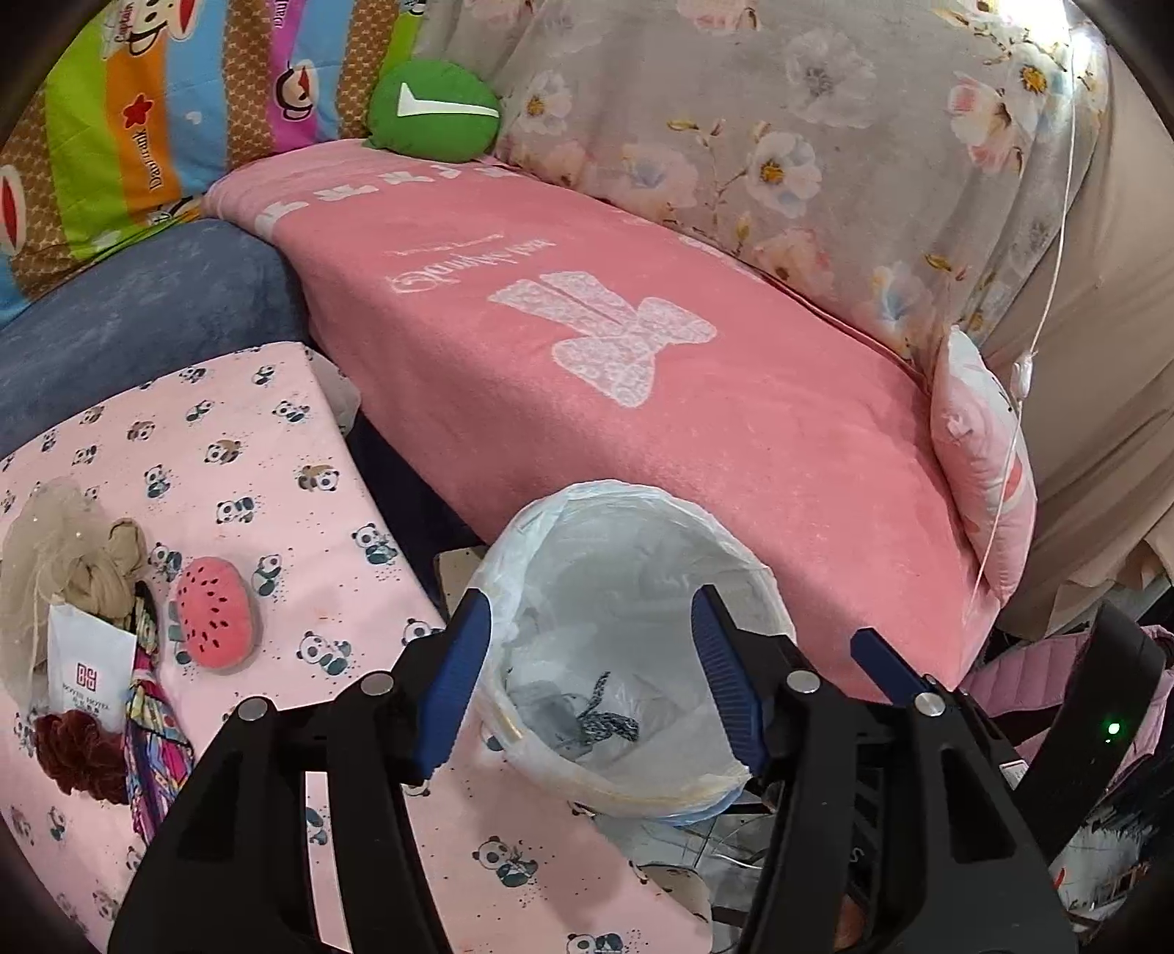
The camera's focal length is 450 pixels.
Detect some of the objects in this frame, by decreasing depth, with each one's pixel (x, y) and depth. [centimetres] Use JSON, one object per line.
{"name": "white trash bin", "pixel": [592, 685], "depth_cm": 48.8}
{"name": "pink blanket", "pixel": [516, 340], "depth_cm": 42.6}

